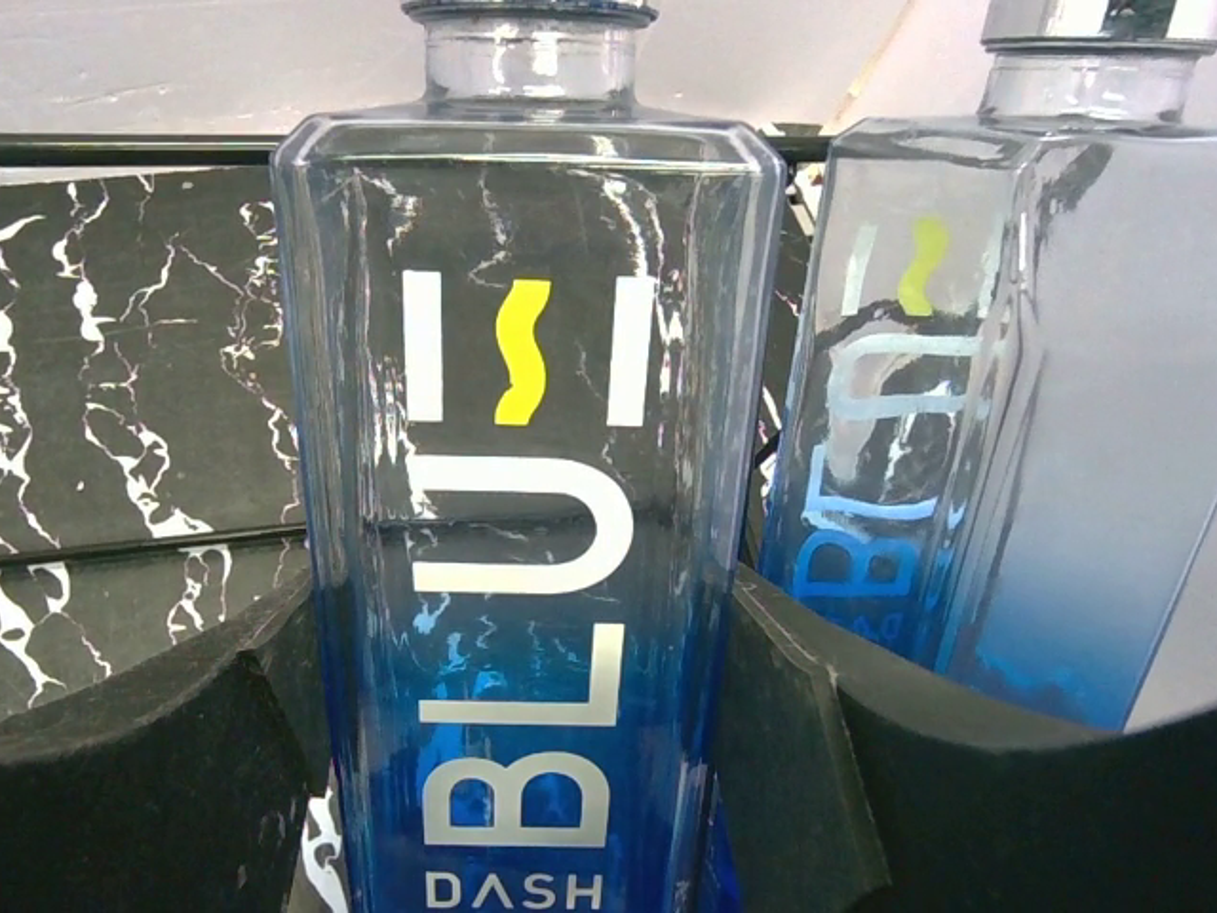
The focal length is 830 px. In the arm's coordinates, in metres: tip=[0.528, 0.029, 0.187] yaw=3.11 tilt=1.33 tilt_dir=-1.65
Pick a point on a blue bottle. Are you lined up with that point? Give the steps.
Blue bottle: at (531, 223)
Going straight down, the gripper lands at: (525, 570)
Gap right in the picture ~ -0.011 m
Gap up in the picture ~ 0.016 m
Picture right, in the arm's axes = (cos(yaw), sin(yaw)) = (cos(3.11), sin(3.11)) = (-1.000, 0.032)
Picture up, in the arm's axes = (-sin(yaw), cos(yaw)) = (-0.032, -1.000)
Move = gap right * picture right + gap up * picture up = -0.011 * (-1.000, 0.032) + 0.016 * (-0.032, -1.000) = (0.010, -0.016) m
Target = tip + move = (0.528, 0.029) + (0.010, -0.016) = (0.538, 0.013) m
Length of the move = sqrt(0.010**2 + (-0.016)**2) = 0.019 m
Lined up (within 0.02 m)? 0.019 < 0.02, so yes
